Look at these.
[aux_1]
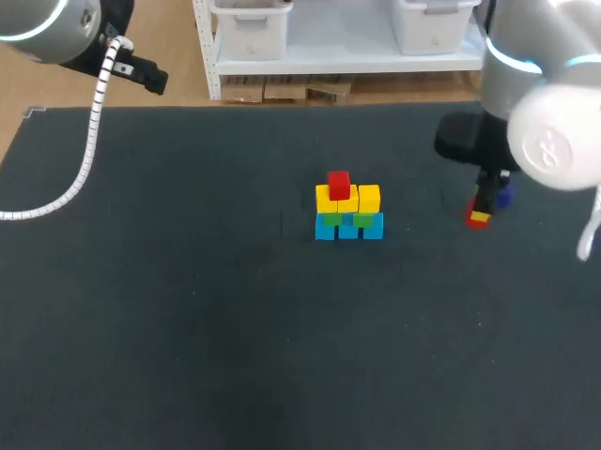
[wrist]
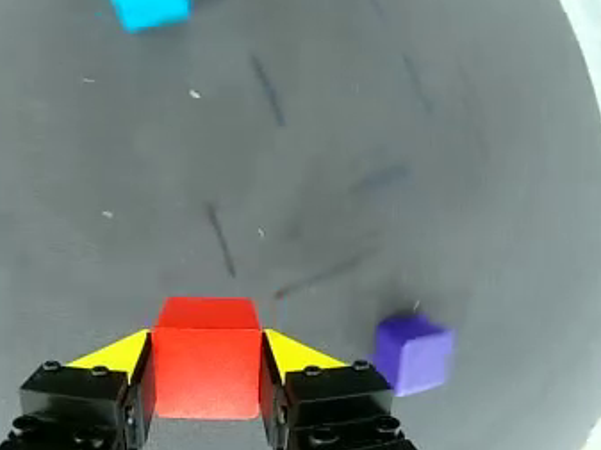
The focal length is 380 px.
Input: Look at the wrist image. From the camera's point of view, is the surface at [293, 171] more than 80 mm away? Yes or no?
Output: yes
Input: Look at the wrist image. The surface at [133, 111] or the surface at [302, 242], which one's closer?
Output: the surface at [133, 111]
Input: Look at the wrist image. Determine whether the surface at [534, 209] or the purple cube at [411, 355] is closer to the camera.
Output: the purple cube at [411, 355]
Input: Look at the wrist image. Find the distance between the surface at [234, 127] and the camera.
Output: 168 mm
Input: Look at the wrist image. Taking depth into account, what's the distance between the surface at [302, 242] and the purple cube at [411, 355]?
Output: 77 mm
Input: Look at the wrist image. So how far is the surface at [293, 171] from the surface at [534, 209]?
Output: 171 mm
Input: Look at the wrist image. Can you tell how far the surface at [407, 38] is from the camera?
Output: 189 mm
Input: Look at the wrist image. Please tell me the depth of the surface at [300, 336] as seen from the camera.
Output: 185 mm
